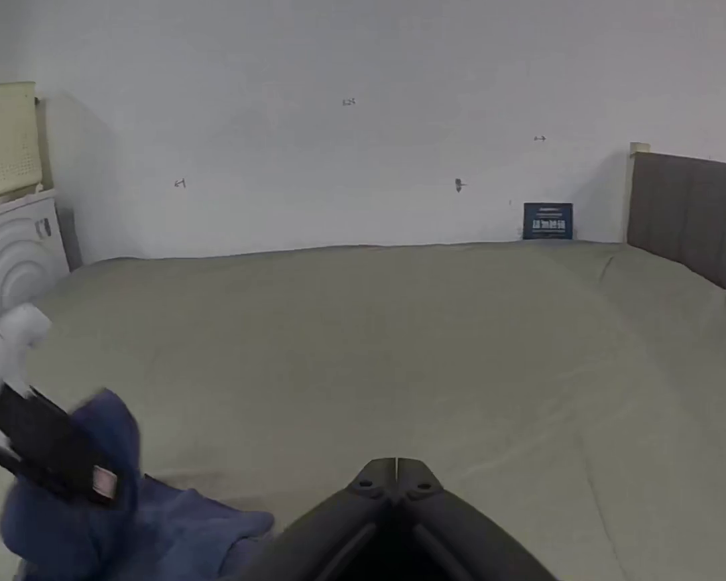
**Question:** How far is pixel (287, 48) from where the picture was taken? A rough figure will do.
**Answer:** 1.07 meters

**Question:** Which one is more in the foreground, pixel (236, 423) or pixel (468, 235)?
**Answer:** Pixel (236, 423)

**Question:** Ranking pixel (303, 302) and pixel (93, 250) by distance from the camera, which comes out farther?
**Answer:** Pixel (93, 250)

